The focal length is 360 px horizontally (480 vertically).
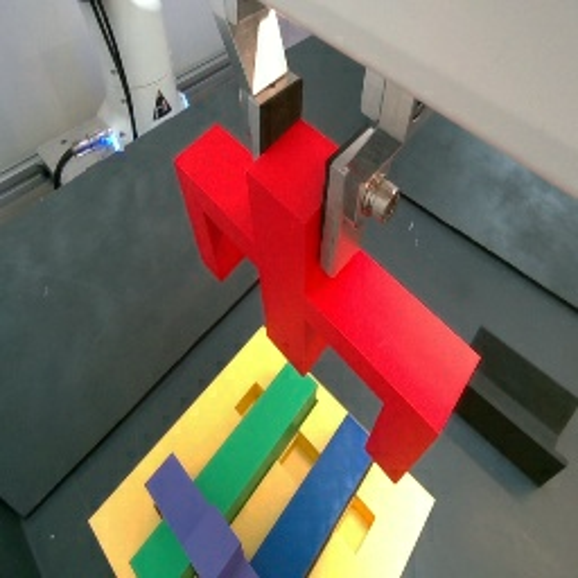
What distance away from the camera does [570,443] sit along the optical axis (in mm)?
414

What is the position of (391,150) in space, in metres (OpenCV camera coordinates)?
(0.035, -0.034, 0.112)

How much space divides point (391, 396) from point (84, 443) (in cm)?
38.8

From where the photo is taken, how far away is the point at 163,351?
454 mm

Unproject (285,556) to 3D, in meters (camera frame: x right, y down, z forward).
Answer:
(0.003, 0.162, 0.286)

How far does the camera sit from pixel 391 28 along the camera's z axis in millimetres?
65

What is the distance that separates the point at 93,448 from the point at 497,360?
501 mm

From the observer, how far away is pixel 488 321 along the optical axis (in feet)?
1.650

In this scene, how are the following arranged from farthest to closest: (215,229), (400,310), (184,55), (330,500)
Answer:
(184,55), (330,500), (215,229), (400,310)

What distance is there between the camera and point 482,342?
452 millimetres

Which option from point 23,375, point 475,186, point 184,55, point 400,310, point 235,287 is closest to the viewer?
point 400,310

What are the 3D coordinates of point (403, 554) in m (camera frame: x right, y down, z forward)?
(0.107, 0.174, 0.310)

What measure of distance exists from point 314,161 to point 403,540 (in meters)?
0.288

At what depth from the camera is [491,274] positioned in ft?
1.801

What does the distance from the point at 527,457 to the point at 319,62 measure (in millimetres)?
524

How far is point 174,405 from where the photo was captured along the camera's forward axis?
44.1 centimetres

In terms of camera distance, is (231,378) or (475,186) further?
(475,186)

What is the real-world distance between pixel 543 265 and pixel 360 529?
42.0 cm

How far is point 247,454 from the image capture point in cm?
32.8

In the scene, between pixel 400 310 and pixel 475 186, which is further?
pixel 475 186

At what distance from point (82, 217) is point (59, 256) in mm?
41

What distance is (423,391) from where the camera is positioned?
0.133 meters

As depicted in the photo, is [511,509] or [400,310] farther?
[511,509]
